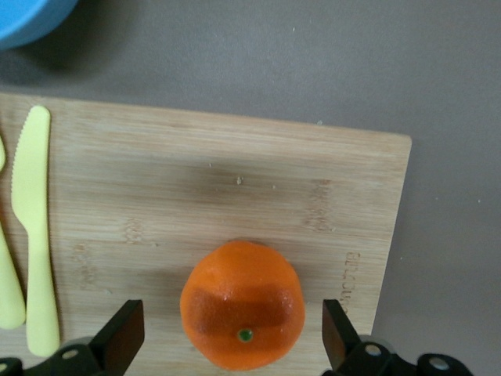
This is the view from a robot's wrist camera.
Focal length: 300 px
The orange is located 0.007m from the end effector's fingertips.
